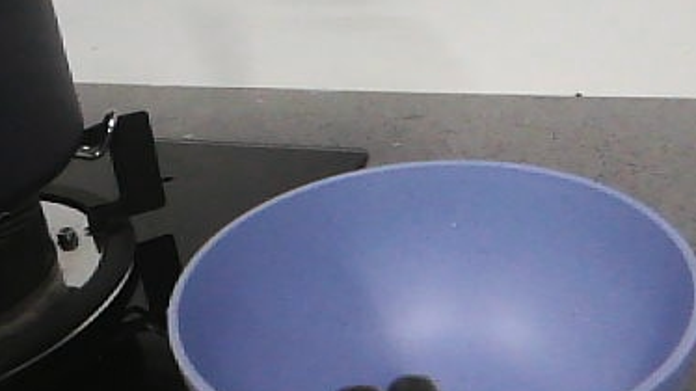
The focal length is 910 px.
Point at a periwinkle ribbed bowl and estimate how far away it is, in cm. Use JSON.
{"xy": [527, 287], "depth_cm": 32.1}
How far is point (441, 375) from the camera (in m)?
0.318
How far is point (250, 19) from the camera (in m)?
0.603
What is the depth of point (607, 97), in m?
0.550
